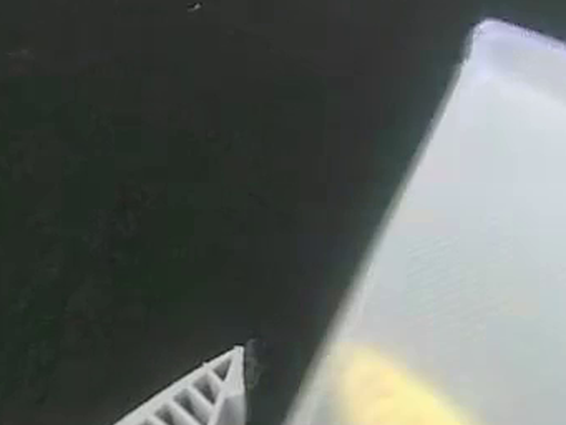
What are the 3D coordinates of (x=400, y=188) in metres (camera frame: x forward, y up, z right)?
(0.232, 0.007, 0.036)

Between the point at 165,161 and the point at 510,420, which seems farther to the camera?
the point at 165,161

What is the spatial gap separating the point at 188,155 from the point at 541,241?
114 millimetres

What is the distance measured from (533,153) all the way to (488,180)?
0.019m

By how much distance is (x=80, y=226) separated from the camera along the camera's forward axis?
23.2 cm

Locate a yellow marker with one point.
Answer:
(402,420)

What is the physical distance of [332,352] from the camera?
0.194 metres

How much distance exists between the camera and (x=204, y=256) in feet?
0.738

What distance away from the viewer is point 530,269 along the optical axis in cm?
20.5

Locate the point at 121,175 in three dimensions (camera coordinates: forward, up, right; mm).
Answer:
(244, 12, -51)

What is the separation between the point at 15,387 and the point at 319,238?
93 mm

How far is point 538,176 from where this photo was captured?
0.744 feet

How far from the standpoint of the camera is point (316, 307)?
0.683 feet

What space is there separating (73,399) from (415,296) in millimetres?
94

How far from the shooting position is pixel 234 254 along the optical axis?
0.225 metres

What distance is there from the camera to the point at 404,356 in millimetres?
190
